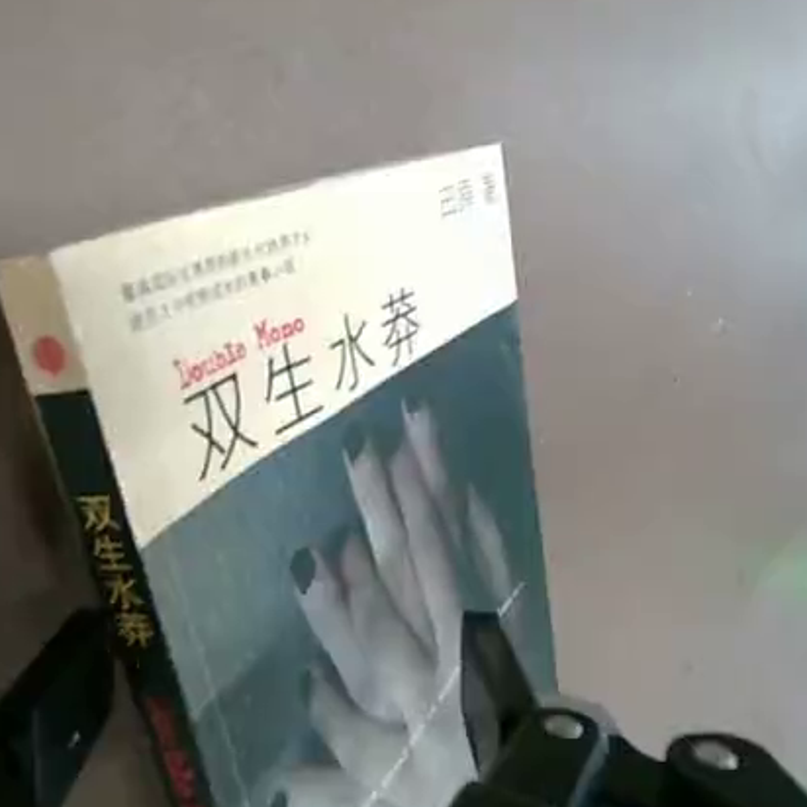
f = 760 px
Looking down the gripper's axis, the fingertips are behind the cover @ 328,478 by 1.8 cm.
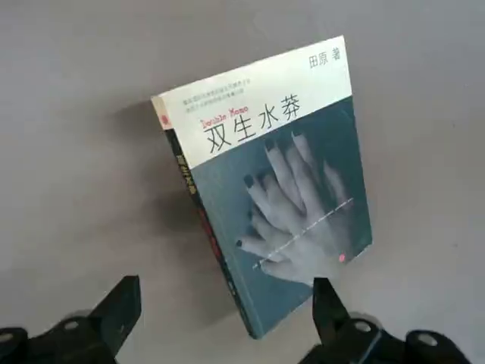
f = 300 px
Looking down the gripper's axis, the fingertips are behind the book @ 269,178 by 8.2 cm.
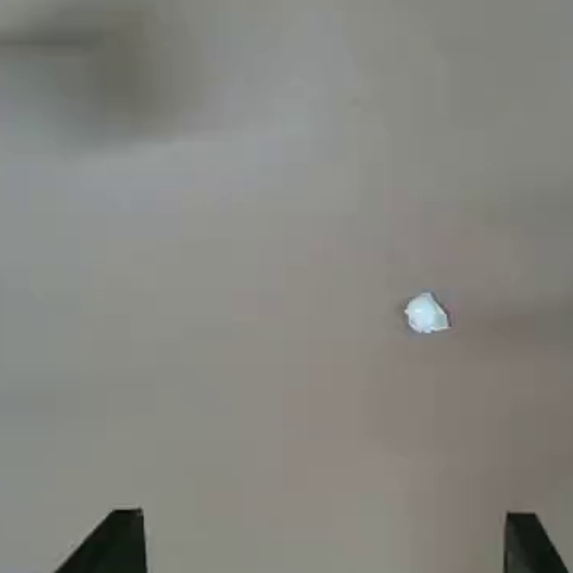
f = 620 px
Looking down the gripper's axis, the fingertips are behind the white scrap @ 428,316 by 36.9 cm.
